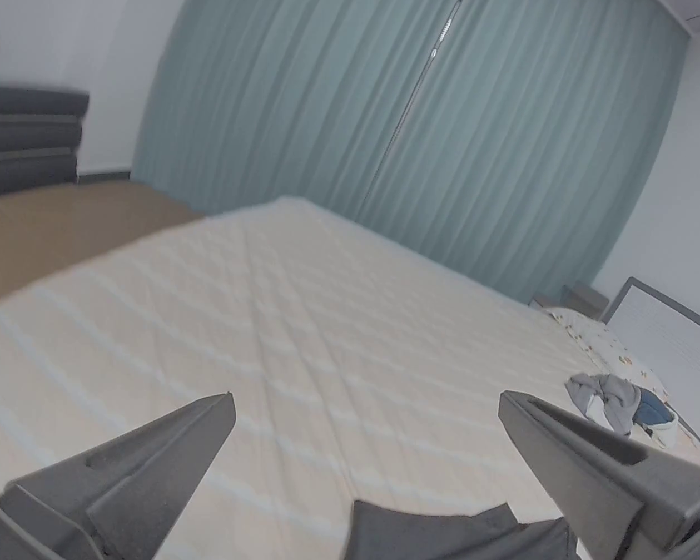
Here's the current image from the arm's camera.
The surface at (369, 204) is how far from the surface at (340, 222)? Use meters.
0.40
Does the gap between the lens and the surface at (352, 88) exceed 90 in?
No.
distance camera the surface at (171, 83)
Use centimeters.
143
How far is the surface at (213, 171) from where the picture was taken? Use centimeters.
163
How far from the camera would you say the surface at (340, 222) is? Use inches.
51
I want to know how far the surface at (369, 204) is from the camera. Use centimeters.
162
